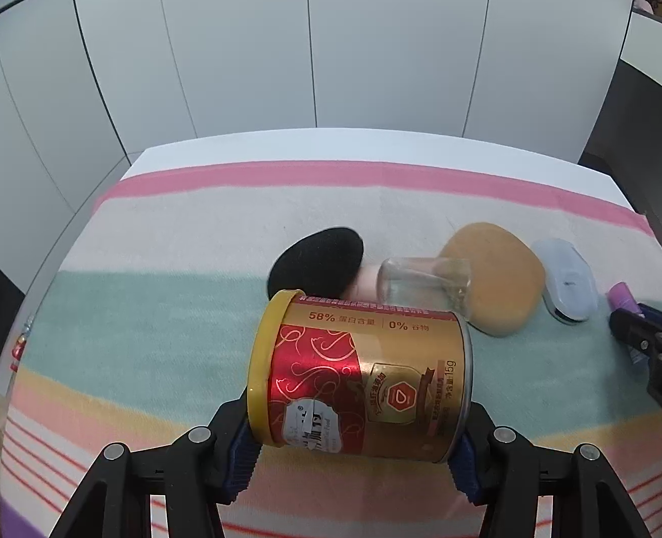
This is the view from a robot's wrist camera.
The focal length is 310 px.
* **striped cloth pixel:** [199, 337]
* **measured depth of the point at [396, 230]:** 185 mm
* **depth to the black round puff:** 137 mm
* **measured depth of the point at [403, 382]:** 77 mm
